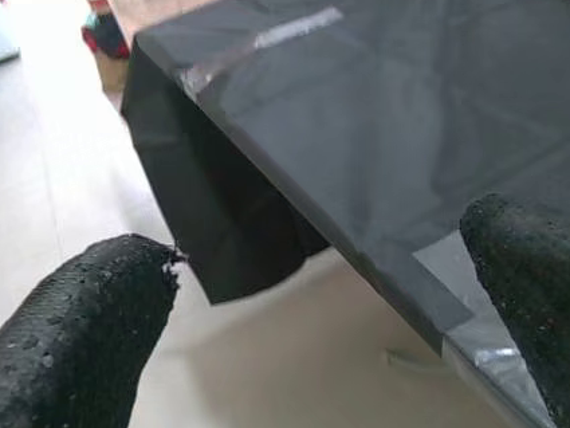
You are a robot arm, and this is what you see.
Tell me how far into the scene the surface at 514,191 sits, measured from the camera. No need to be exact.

I'd say 29 centimeters.

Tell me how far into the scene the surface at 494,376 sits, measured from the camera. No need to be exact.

I'd say 21 centimeters.

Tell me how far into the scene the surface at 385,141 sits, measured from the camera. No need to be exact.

I'd say 36 centimeters.

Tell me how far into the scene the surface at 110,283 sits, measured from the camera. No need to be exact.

I'd say 8 centimeters.

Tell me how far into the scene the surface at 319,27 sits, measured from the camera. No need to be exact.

I'd say 55 centimeters.

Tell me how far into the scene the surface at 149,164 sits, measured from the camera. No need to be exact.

I'd say 74 centimeters.

